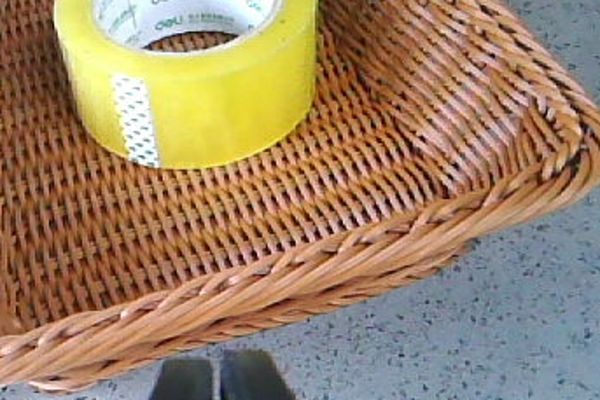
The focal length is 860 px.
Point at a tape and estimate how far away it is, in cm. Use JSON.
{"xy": [193, 109], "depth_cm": 33.0}
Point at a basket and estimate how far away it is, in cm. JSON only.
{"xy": [27, 255], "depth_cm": 32.8}
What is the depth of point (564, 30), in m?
0.41
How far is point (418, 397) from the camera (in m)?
0.29
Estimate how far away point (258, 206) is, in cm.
33.9
